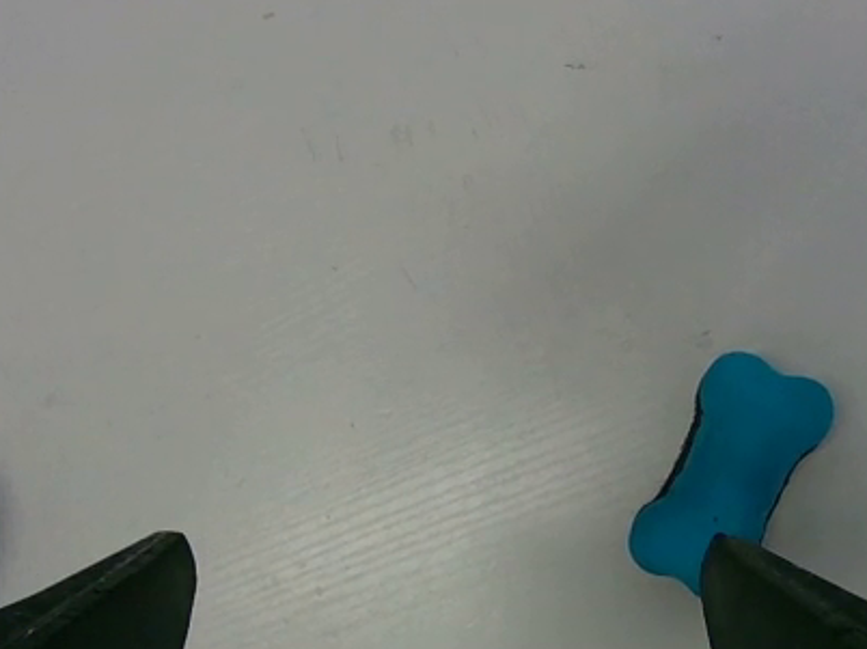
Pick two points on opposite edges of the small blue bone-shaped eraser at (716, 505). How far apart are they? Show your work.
Actual size ≈ 6.7 cm
Edge pixels: (681, 581), (780, 372)
Size in pixels = √((780 − 681)² + (581 − 372)²) = 231 px
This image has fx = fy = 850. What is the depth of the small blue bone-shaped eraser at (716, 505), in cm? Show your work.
Distance = focal length × actual size ÷ size in pixels = 850 × 6.7 ÷ 231 = 24.7 cm
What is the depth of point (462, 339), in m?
0.29
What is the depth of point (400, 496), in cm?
29.5
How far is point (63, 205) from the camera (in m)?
0.34
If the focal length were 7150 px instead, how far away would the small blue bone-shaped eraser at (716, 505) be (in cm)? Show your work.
Distance = focal length × actual size ÷ size in pixels = 7150 × 6.7 ÷ 231 = 207.4 cm
